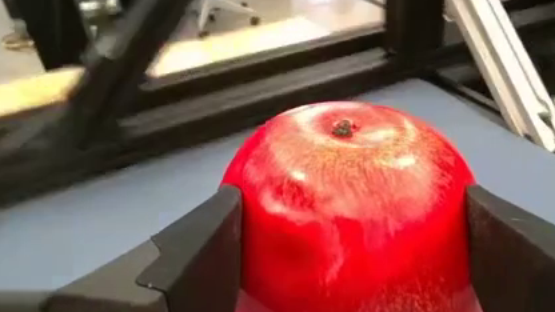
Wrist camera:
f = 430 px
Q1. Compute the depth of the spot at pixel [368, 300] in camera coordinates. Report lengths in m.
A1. 0.085 meters

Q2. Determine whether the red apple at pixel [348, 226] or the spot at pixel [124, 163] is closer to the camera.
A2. the red apple at pixel [348, 226]

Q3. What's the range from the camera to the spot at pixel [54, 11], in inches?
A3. 23.5 inches

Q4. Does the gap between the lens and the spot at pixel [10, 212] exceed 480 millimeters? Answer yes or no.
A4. no

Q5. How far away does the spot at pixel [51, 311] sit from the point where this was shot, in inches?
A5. 1.6 inches

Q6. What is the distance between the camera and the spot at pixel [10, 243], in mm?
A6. 208 millimeters

